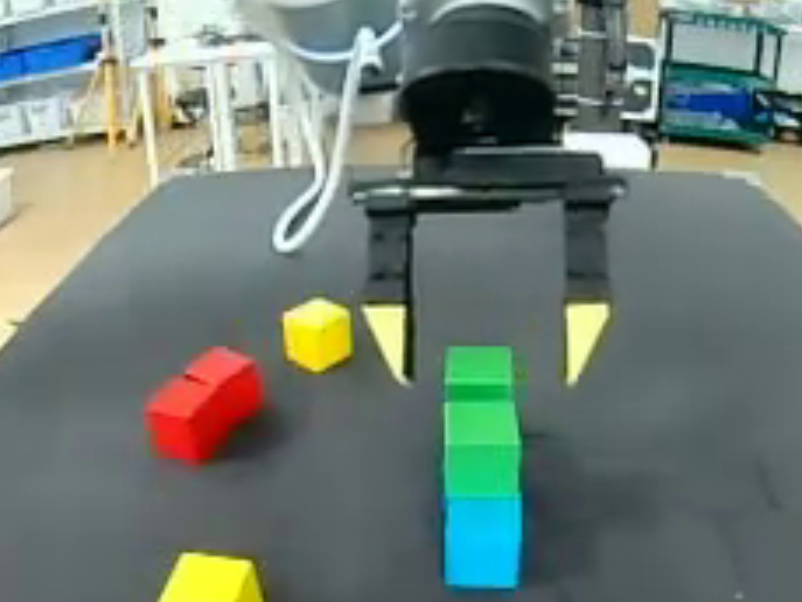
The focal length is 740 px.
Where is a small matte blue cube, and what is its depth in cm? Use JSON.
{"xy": [478, 526], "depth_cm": 29.5}
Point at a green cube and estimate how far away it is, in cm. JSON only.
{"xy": [478, 428], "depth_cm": 30.0}
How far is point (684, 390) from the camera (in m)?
0.433
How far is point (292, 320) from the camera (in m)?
0.438
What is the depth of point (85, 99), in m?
3.886
